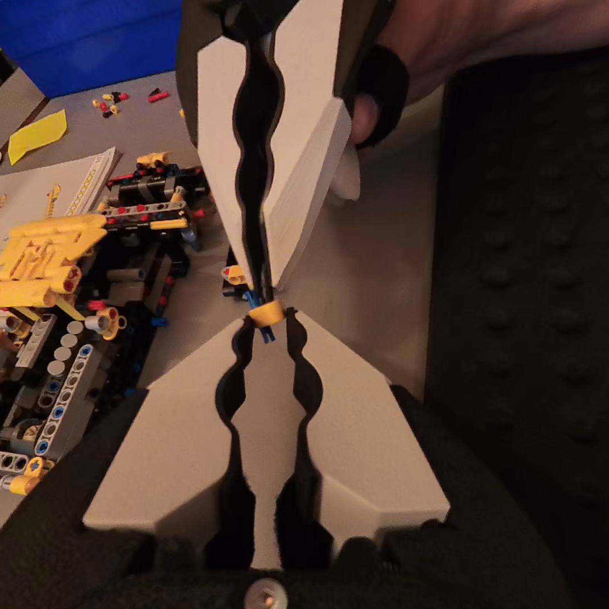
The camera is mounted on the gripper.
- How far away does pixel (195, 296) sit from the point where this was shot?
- Pixel (195, 296) sits about 23.2 cm away.
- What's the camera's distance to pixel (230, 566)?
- Roughly 13.5 cm.
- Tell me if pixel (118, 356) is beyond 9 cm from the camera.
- yes
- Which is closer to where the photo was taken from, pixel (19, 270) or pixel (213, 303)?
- Going with pixel (19, 270).
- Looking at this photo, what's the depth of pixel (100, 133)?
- Around 40.5 cm.
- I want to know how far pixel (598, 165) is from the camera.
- 19.5 cm, roughly.
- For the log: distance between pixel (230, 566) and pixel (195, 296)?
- Estimated: 15.5 cm.
